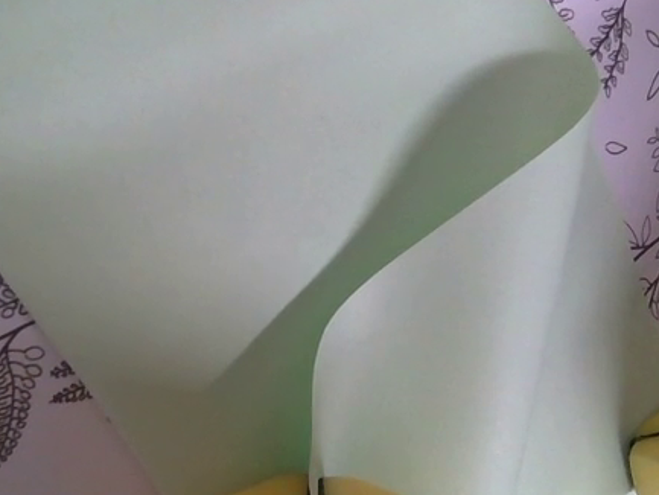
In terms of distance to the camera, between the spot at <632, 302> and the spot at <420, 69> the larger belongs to the spot at <632, 302>.
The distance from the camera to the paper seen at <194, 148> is 3.3 inches.
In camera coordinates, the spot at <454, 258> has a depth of 4.0 inches.
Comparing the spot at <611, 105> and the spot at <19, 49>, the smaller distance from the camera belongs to the spot at <19, 49>.
